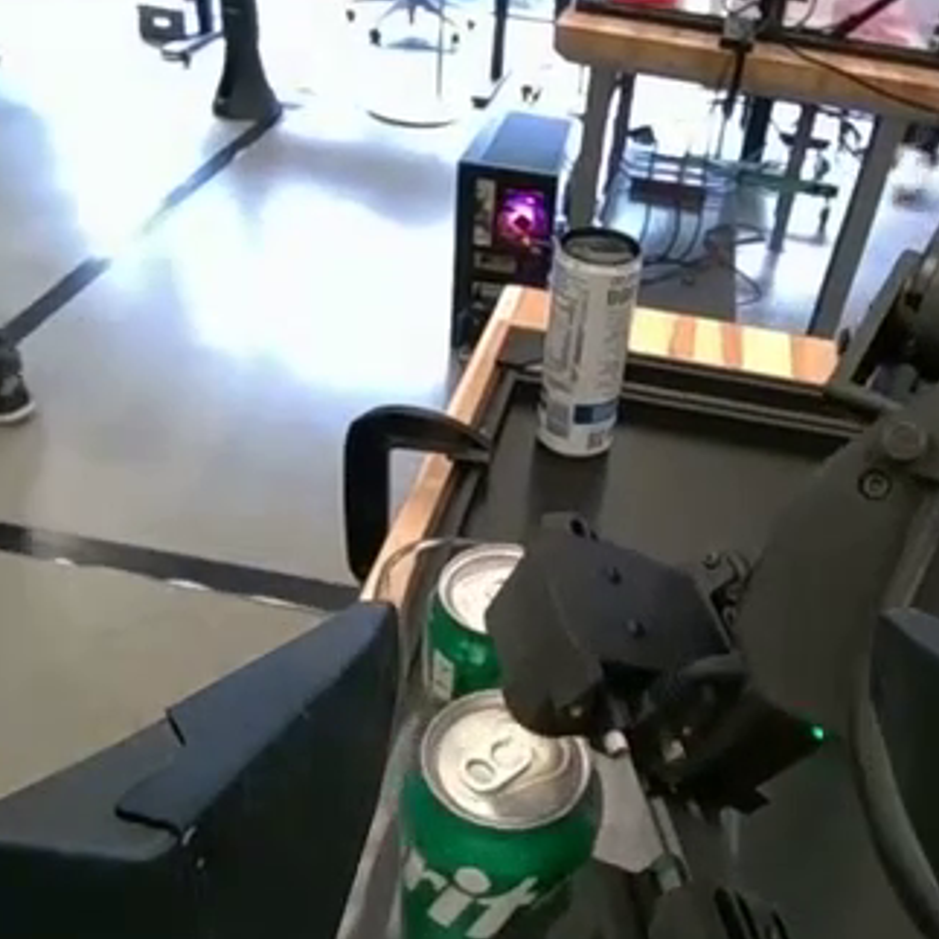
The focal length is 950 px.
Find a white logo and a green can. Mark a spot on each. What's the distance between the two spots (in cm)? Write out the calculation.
White logo: at (463, 896), depth ≈ 28.3 cm
Green can: at (501, 800), depth ≈ 28.0 cm
Gap in the image plane ≈ 3.2 cm
Depth gap = 28.3 − 28.0 = 0.3 cm
Total distance = √(gap in the image plane² + depth gap²) = √(3.2² + 0.3²) = 3.2 cm
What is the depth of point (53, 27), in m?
3.983
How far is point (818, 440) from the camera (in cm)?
73.6
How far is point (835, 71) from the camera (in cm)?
173.5
